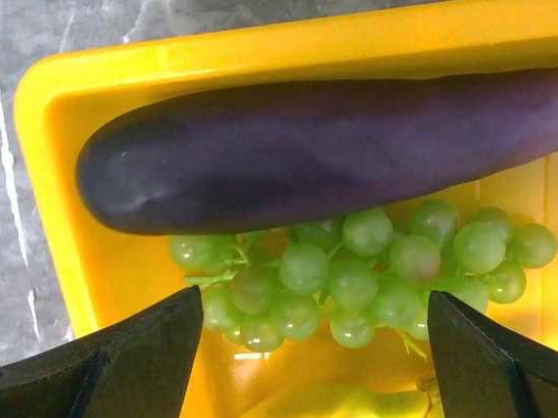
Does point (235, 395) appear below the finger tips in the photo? yes
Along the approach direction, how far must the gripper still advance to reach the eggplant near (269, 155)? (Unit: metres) 0.022 metres
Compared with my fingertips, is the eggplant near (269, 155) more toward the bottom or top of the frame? top
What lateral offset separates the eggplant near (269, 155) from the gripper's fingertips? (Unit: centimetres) 1.3 centimetres to the left
